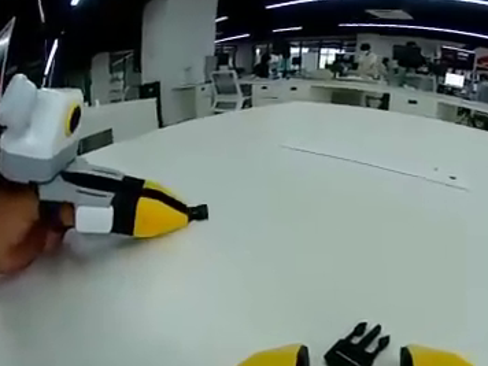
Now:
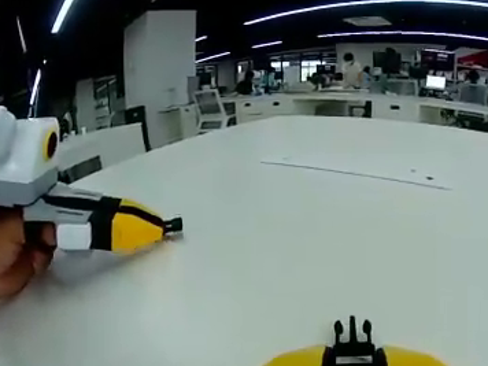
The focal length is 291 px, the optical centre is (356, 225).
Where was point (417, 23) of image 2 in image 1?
[439, 20]
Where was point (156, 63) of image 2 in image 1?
[175, 41]
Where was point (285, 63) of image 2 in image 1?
[304, 49]
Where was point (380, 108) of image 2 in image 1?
[398, 102]
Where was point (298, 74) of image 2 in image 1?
[316, 61]
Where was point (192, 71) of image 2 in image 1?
[210, 51]
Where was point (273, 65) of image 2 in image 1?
[292, 50]
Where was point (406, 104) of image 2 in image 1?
[424, 100]
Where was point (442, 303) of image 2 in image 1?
[461, 307]
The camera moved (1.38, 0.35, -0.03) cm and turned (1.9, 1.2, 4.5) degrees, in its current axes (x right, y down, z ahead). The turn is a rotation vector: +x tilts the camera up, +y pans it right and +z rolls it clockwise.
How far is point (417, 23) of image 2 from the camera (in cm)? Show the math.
Same point in image 1: (439, 20)
Lens distortion: too large to triangulate
Depth ≈ 432.5 cm
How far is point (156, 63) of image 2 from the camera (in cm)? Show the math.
Same point in image 1: (175, 41)
Lens distortion: too large to triangulate
Depth ≈ 315.0 cm
